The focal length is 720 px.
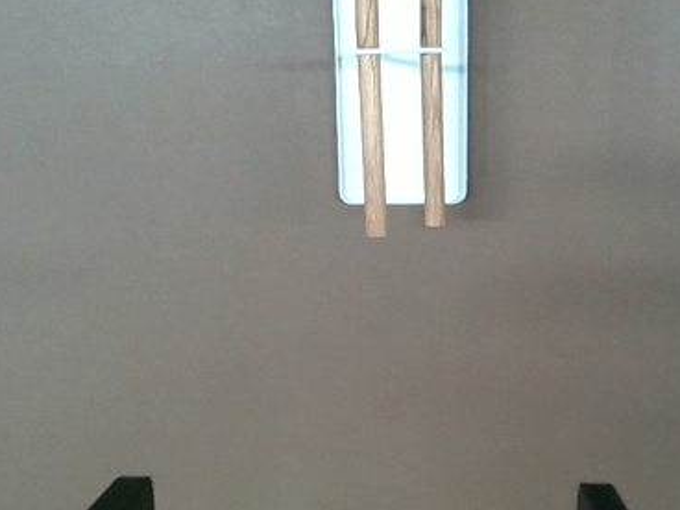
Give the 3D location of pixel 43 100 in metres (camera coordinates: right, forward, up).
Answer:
(-0.246, 0.622, 0.129)

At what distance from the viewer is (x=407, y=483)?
0.67m

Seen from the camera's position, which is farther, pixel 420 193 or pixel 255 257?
pixel 255 257

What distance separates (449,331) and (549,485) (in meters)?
0.18

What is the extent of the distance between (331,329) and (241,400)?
0.11m

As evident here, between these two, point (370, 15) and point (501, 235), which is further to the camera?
point (501, 235)

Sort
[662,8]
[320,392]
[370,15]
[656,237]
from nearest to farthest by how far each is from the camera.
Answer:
[370,15]
[662,8]
[656,237]
[320,392]

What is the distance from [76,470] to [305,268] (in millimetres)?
303

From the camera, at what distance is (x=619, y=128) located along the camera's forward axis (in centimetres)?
56.4

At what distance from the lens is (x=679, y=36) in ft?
1.78

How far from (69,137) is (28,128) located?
0.04 m

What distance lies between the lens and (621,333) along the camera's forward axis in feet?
1.99

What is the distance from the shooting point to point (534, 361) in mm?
622

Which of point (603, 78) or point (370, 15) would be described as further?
point (603, 78)

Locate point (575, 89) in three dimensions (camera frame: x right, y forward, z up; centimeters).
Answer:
(19.0, 56.2, 13.4)

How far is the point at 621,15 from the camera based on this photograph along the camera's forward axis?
1.784 feet

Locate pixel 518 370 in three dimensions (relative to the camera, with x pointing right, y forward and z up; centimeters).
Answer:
(15.9, 62.6, -10.3)

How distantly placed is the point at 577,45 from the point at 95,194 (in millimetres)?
422

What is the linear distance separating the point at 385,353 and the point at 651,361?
0.773ft

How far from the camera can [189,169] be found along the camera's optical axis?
2.035 feet

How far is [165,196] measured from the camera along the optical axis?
2.064ft

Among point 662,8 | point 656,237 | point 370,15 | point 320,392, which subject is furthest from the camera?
point 320,392

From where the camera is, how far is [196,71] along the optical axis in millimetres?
599
